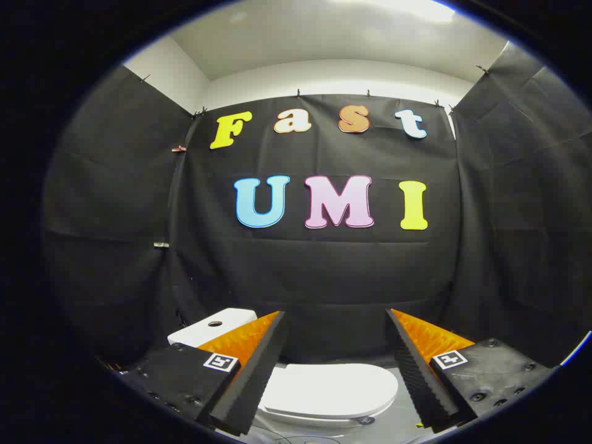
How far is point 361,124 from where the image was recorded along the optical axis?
1164mm

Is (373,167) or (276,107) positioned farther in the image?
(276,107)

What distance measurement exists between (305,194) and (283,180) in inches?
6.09

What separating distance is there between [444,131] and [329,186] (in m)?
1.059

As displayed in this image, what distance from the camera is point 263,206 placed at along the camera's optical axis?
103.2cm

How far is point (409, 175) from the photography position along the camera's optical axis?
3.313 ft

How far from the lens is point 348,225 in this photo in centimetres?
95.7

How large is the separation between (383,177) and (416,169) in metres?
0.233

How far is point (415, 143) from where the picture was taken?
3.508 ft

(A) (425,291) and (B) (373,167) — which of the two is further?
(B) (373,167)

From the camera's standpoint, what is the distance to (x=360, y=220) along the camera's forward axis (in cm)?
95.8

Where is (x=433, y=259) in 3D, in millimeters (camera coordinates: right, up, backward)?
(719, -230, -872)

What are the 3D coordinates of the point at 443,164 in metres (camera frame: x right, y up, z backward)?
(0.906, 0.438, -0.988)

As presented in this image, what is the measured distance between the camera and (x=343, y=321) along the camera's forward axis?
868 millimetres

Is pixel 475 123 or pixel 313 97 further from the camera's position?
pixel 313 97

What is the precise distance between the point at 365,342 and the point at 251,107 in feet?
6.434

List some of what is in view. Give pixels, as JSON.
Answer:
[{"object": "white ceramic toilet", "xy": [332, 389]}]

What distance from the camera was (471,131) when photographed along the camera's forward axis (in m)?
0.819
